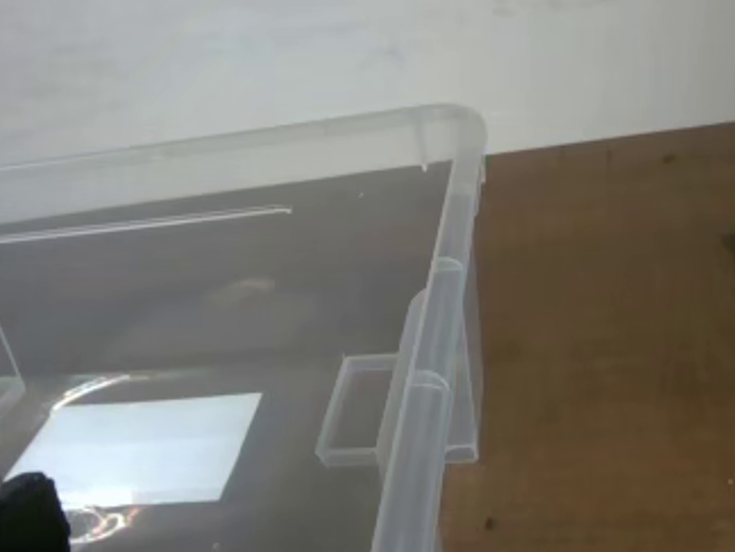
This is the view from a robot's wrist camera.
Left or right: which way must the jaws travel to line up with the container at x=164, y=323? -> Left
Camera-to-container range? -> About 419 millimetres
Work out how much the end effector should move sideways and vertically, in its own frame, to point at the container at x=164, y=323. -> Left 144 millimetres, down 145 millimetres
